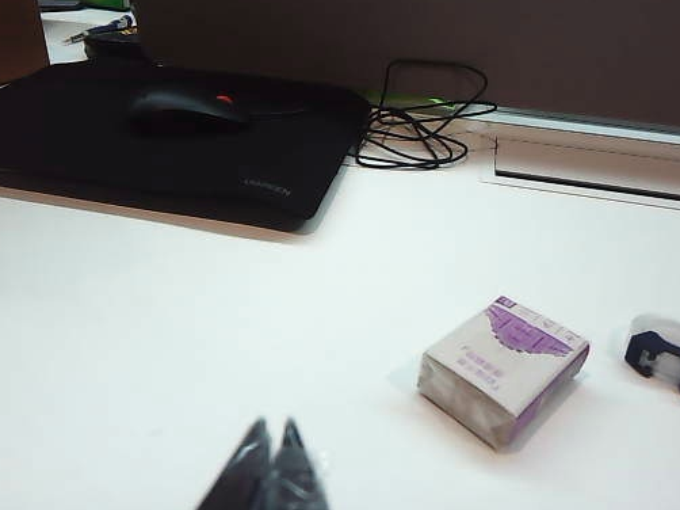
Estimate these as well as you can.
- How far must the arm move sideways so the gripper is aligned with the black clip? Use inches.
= right by 6.9
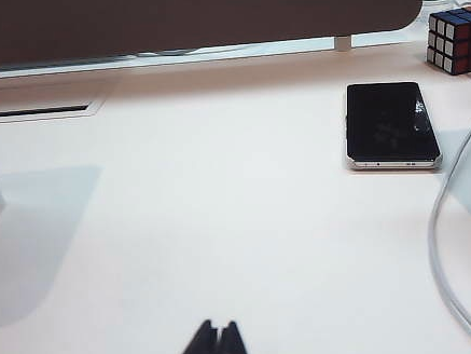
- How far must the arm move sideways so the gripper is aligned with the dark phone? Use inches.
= right by 4.5
